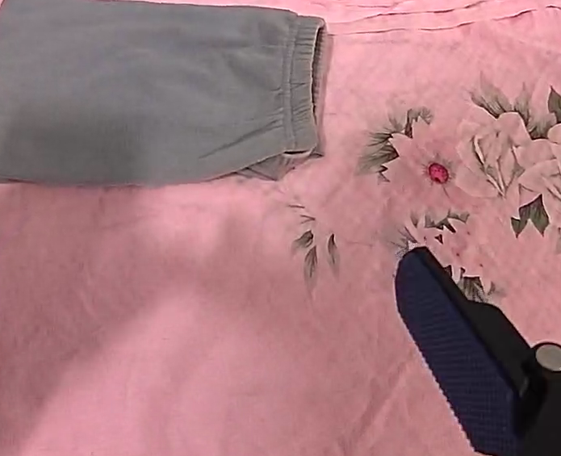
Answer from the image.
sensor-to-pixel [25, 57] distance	33.3cm.
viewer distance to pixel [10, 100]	32.4cm.
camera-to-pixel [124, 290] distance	29.3cm.
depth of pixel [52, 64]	33.1cm.
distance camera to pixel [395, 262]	30.9cm.
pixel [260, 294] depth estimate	29.7cm.
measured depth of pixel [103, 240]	30.5cm.
